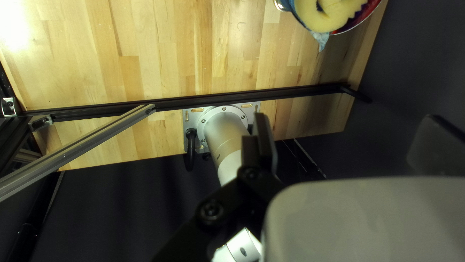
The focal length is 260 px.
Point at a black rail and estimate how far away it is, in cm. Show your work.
Pixel: (203, 100)
Edges: (22, 112), (360, 92)
Apparent span = sqrt((360 - 22)**2 + (112 - 92)**2) = 339 px
Actual span ~ 73.2 cm
Distance from the camera = focal length * actual span / apparent span = 260 * 73.2 / 339 = 56.1 cm
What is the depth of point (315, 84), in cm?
64.0
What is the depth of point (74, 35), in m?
0.438
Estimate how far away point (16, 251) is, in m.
0.616
